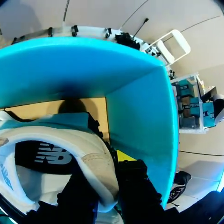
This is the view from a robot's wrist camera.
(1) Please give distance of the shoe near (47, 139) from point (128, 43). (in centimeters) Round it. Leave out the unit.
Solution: 155
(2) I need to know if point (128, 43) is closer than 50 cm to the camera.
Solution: nope
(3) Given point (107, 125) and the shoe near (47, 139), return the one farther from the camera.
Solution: point (107, 125)
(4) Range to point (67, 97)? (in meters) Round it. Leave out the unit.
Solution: 0.15
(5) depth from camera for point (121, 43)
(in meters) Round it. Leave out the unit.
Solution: 1.18
